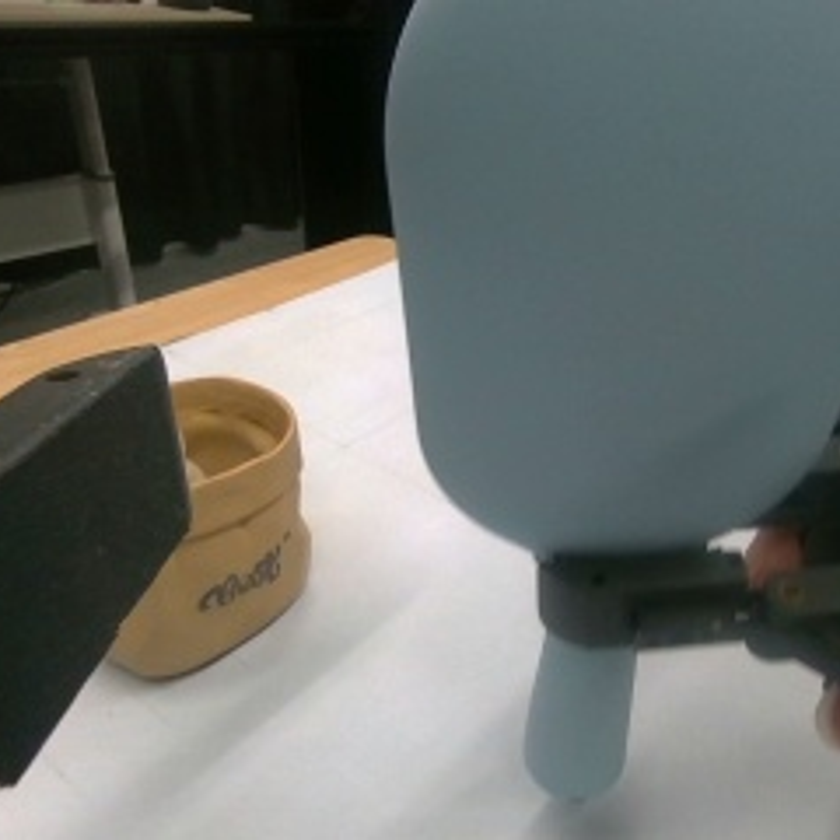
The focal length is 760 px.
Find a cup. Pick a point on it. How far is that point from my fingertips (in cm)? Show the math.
Where the fingertips would meet: at (556, 387), depth ≈ 10.8 cm
Cup: at (215, 523), depth ≈ 24.3 cm
Ahead = object depth - fingertip depth = 24.3 - 10.8 = 13.5 cm
Right of the fingertips ≈ -10.3 cm
Down from the fingertips ≈ 3.7 cm
Distance = √(ahead² + right² + down²) = √(13.5² + (-10.3)² + 3.7²) = 17.4 cm
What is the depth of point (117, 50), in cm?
106.2
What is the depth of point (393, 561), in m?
0.326
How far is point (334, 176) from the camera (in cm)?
151.4
